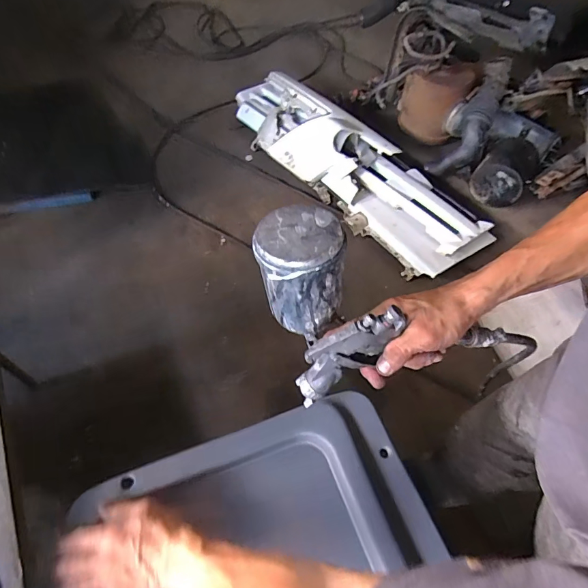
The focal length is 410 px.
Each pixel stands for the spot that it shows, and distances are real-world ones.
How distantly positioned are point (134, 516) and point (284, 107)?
176.6cm

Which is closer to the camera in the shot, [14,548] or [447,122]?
[14,548]

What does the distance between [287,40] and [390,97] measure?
694mm

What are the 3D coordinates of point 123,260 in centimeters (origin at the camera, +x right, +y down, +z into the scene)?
(-58.4, -11.6, 141.4)

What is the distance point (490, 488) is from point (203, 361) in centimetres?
80.9

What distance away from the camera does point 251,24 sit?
8.157 feet

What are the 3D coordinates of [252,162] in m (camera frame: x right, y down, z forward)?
(-0.180, -0.565, 1.771)

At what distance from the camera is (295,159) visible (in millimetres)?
1651

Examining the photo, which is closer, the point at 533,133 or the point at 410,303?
the point at 410,303

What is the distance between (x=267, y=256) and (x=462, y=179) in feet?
5.15

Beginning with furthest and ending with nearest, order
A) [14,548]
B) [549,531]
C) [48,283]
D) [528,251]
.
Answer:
[48,283] → [14,548] → [549,531] → [528,251]

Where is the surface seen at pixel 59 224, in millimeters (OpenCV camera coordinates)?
(-857, -253, 1505)

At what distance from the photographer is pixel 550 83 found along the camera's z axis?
1499mm

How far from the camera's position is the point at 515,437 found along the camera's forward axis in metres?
0.65

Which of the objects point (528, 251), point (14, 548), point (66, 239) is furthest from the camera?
point (66, 239)

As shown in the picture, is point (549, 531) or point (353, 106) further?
point (353, 106)

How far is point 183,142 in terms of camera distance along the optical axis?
1.80 metres

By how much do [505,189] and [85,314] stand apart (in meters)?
1.56

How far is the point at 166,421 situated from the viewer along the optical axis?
3.729ft

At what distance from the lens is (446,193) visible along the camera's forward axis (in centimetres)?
163.1

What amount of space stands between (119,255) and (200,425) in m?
0.66

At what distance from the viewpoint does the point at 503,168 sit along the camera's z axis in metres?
1.54

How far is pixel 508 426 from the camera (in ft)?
2.14
